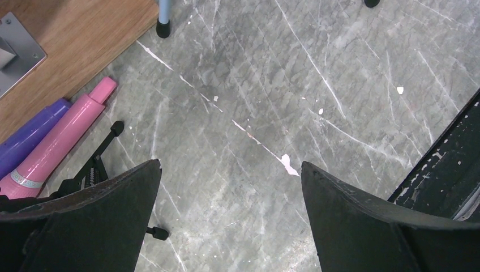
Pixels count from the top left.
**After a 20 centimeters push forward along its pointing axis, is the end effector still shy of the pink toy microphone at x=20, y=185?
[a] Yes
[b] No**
b

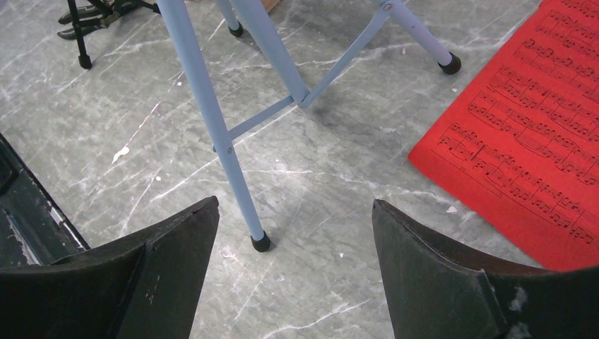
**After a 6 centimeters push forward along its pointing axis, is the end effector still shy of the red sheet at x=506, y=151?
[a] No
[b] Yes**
b

